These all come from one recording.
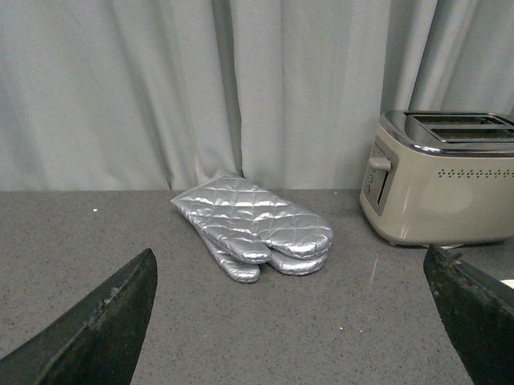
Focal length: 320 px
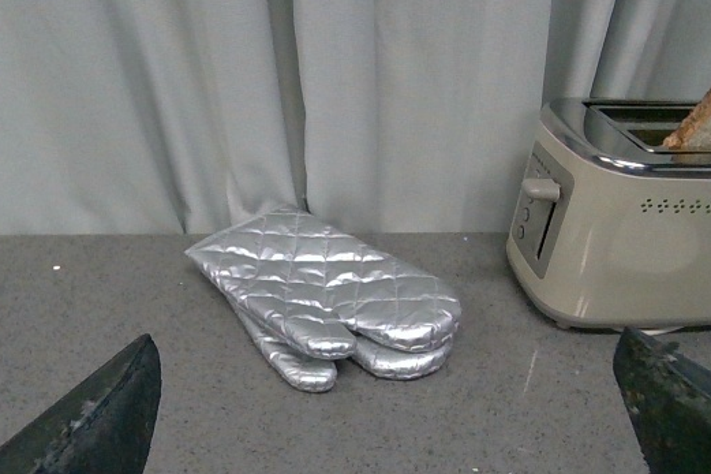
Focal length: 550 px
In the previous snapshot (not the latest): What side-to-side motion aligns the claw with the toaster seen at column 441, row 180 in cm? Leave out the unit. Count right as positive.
25.2
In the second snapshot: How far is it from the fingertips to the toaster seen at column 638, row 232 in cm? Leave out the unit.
43.7
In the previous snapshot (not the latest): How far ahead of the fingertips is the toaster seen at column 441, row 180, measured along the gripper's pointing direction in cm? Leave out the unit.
32.3
